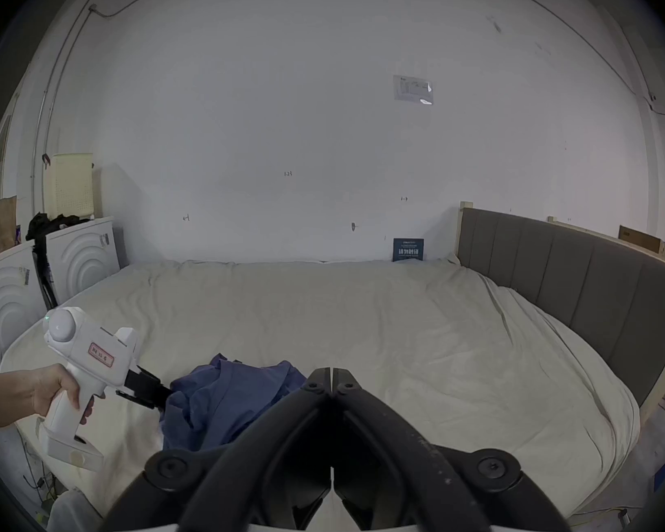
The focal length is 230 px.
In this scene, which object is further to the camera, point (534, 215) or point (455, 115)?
point (534, 215)

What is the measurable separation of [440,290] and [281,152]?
3.248 feet

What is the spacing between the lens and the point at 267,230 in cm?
120.5

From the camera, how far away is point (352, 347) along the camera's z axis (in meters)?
0.499

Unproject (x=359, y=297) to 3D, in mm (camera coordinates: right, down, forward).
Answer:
(89, 104, 746)

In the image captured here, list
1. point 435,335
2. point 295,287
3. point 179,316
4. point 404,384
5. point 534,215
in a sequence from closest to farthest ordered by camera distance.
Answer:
point 404,384
point 435,335
point 179,316
point 295,287
point 534,215

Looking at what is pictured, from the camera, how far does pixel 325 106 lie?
1.014m

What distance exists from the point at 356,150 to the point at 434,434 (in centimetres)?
117.6

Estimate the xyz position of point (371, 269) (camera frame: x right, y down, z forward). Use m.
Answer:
(0.176, 0.016, 1.029)

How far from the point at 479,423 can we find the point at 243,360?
470mm

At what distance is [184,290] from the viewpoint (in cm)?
78.1

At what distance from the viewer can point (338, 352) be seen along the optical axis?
482mm

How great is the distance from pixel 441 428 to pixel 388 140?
1.205 m

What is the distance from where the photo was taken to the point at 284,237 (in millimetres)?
1215

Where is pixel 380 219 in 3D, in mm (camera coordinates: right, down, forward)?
(250, -245, 1186)

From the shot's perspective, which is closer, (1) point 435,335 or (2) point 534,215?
(1) point 435,335

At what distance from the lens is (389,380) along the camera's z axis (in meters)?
0.395

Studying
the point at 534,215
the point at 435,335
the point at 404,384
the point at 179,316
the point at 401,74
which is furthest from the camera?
the point at 534,215

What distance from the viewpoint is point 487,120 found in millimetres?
990

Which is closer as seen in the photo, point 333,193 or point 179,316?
point 179,316

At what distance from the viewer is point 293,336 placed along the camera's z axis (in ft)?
1.766

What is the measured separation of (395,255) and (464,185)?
0.573m

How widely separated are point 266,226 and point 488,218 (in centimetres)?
108.5
